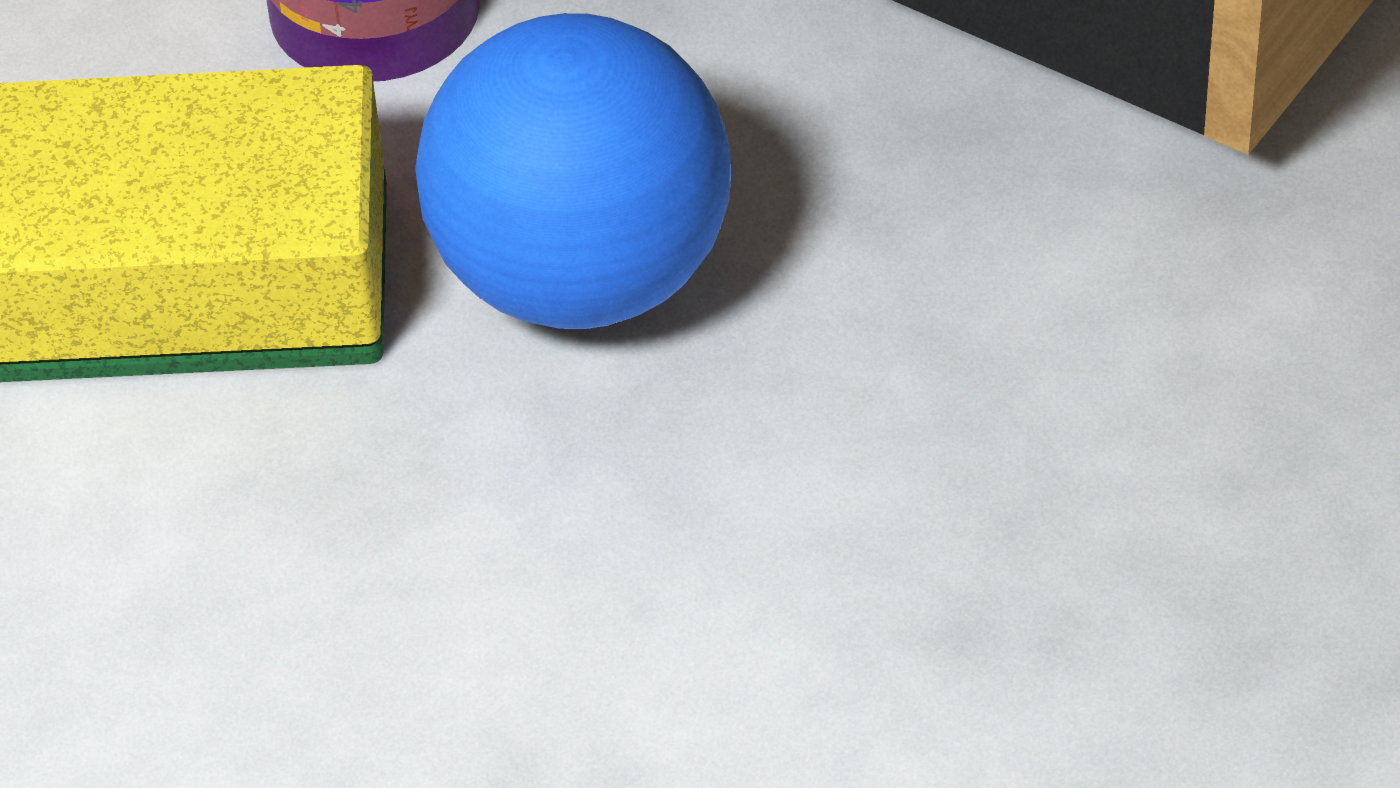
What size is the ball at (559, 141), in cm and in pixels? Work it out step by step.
Physical size ≈ 7.1 cm
Opposite edges: (503, 30), (644, 311)
Apparent size = √((644 - 503)² + (311 - 30)²) = 314 px
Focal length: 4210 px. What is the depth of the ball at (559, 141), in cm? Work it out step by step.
Depth = focal length · physical size / apparent size = 4210 · 7.1 / 314 = 95.2 cm
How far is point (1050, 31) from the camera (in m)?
1.01
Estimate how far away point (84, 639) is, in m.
0.93
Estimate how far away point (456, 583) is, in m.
0.94
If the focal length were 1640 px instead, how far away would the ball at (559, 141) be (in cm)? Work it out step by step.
Depth = focal length · physical size / apparent size = 1640 · 7.1 / 314 = 37.1 cm
